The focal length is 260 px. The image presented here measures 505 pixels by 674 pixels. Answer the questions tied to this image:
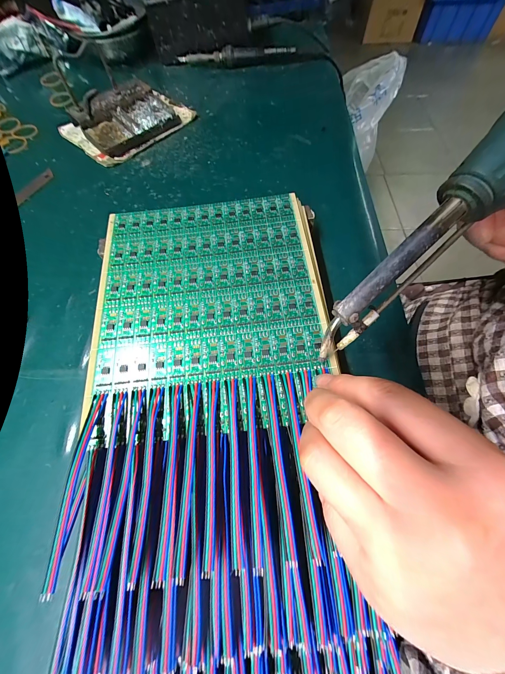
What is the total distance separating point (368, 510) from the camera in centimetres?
9.1

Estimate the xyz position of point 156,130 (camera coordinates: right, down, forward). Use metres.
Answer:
(-0.125, -0.270, 0.344)

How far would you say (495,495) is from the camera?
80 mm

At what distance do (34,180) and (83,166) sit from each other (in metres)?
0.06

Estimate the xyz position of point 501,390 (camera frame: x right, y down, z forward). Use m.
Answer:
(0.155, 0.033, 0.163)

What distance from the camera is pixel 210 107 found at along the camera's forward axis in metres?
0.38

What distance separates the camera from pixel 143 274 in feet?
0.68

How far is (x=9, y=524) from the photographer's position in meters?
0.17

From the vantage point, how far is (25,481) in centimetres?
18.5

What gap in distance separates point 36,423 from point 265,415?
0.18m

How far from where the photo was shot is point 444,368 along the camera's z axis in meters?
0.23

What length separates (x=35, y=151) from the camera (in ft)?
1.13

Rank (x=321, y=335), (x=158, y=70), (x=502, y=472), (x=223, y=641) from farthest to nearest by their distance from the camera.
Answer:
1. (x=158, y=70)
2. (x=321, y=335)
3. (x=223, y=641)
4. (x=502, y=472)

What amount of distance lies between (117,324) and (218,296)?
0.247 feet

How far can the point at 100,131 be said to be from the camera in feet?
1.13

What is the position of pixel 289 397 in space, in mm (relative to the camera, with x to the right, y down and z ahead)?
(23, 38, 167)

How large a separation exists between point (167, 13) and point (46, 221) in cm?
36.6

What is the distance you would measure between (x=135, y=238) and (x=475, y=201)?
0.23 metres

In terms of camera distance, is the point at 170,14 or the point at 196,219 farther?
the point at 170,14

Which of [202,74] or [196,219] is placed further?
[202,74]

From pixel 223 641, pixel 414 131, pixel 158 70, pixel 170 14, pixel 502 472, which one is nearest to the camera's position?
pixel 502 472

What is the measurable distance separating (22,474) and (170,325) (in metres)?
0.15

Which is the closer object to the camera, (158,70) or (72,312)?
(72,312)
